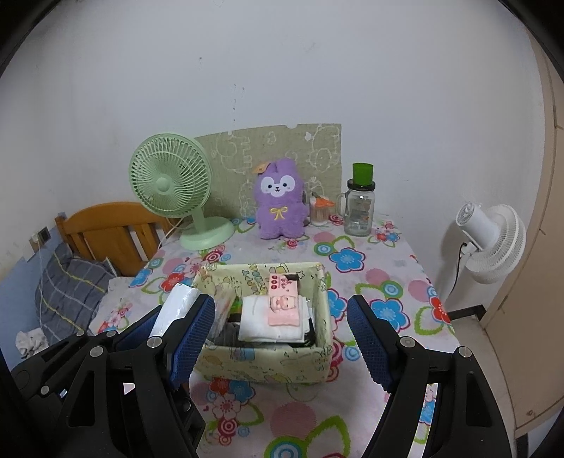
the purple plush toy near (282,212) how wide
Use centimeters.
Roughly 12.2 cm.

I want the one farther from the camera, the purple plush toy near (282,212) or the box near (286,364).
The purple plush toy.

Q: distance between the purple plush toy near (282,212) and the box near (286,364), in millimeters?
Roughly 395 mm.

